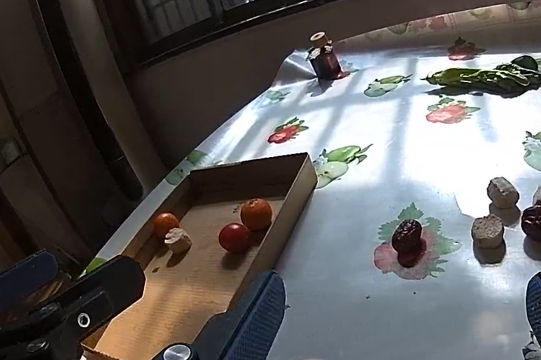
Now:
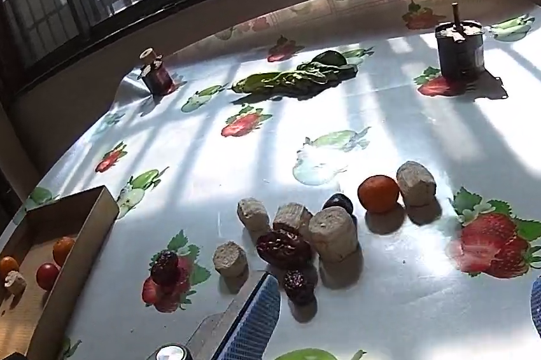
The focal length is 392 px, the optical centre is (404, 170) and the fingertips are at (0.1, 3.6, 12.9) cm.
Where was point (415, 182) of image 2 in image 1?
out of view
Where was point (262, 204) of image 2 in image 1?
[512, 184]
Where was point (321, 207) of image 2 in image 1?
out of view
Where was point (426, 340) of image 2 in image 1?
out of view
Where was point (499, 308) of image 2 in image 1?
out of view
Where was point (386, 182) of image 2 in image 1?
out of view
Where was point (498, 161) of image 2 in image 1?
out of view
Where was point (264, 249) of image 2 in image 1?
[532, 222]
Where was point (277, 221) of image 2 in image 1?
out of view
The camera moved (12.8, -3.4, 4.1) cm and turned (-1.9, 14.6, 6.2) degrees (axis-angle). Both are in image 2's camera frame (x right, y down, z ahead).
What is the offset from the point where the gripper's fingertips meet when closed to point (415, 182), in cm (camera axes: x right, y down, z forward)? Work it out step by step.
Match in image 1: out of view, so can't triangulate
Depth by eye ≈ 29.1 cm
Right of the camera = (x - centre x) × depth / focal length = (415 - 404) × 29.1 / 392 = 0.8 cm
Down from the camera = (y - centre y) × depth / focal length = (182 - 170) × 29.1 / 392 = 0.9 cm
Offset = (right, down, depth) - fingertips = (0.8, 0.9, 29.1) - (0.1, 3.6, 12.9) = (0.7, -2.7, 16.2) cm
Would the fingertips close on that exact spot? no
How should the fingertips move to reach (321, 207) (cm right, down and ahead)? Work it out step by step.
Match in image 1: out of view, so can't triangulate
Depth by eye ≈ 32.3 cm
Right of the camera = (x - centre x) × depth / focal length = (321 - 404) × 32.3 / 392 = -6.8 cm
Down from the camera = (y - centre y) × depth / focal length = (207 - 170) × 32.3 / 392 = 3.0 cm
Offset = (right, down, depth) - fingertips = (-6.8, 3.0, 32.3) - (0.1, 3.6, 12.9) = (-6.9, -0.6, 19.4) cm
Would the fingertips close on that exact spot? no
